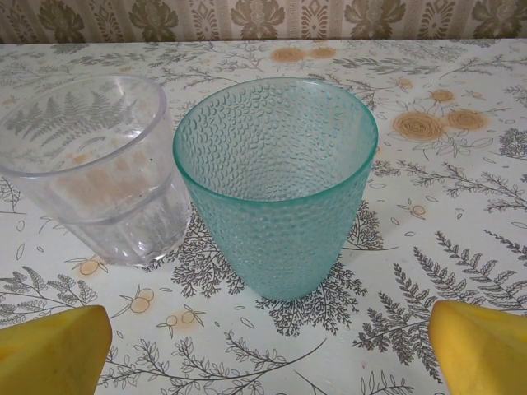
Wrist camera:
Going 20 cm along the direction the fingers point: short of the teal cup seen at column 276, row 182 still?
no
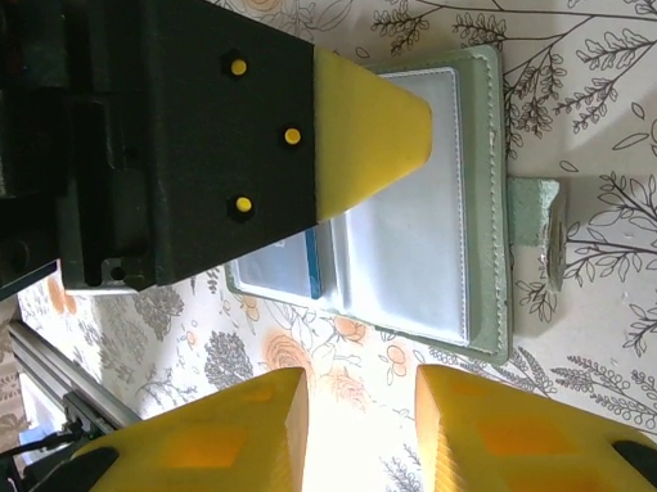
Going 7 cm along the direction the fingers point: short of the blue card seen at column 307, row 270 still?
yes
